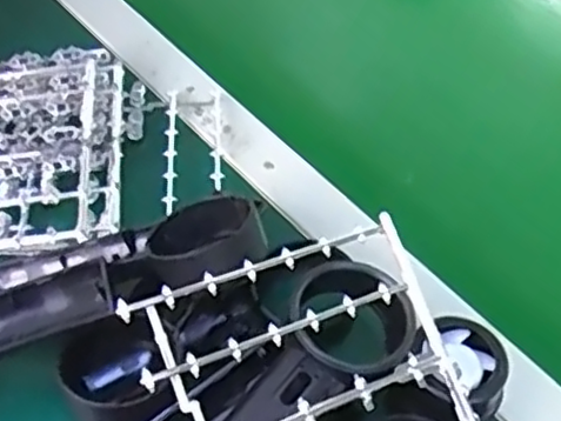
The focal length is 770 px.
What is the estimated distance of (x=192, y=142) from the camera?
520 mm

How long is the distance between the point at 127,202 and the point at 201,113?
0.352 feet

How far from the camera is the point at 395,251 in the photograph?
0.37 metres

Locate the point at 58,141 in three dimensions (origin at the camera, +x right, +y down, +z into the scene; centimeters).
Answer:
(-13.8, -4.2, 47.8)

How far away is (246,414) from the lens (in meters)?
0.34

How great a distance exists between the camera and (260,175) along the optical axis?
51.7 centimetres

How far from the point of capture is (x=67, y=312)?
0.38 metres

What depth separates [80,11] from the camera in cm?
60.7

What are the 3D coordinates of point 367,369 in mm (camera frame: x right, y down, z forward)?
(39, 72, 347)

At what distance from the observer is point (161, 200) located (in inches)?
18.70

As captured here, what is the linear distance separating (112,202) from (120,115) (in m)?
0.08

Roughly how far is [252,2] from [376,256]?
1036 millimetres

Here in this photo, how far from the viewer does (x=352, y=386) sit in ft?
1.12

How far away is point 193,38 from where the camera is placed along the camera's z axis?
4.381 feet

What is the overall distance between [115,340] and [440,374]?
0.16m

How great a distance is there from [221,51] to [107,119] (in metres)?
0.89

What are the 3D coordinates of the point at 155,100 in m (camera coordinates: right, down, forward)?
(-0.087, -0.076, 0.540)
